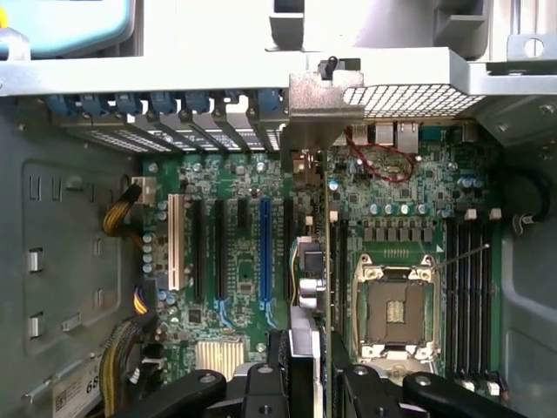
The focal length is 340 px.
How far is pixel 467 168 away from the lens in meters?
0.300

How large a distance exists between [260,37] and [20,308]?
292 mm

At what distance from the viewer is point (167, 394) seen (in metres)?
0.084

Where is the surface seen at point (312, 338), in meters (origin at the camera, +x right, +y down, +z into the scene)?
(0.012, 0.044, 0.120)

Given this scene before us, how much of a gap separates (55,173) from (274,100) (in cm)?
14.7

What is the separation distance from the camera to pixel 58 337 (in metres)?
0.220

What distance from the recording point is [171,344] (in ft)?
1.046

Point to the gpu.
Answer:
[324,262]

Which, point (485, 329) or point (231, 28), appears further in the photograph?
point (231, 28)

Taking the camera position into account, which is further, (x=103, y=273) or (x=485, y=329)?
(x=485, y=329)

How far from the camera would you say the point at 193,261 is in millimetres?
314

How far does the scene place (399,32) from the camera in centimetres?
31.7

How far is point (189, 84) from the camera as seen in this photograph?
16.2 centimetres

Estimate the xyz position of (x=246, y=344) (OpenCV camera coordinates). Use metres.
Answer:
(-0.028, 0.121, 0.314)

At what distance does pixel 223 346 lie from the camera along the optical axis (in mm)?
313

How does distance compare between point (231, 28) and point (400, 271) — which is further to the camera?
point (231, 28)

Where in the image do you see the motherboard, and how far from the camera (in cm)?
(236, 179), 31.5 cm

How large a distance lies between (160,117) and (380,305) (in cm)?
23.6

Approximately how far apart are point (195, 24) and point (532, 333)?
400 millimetres
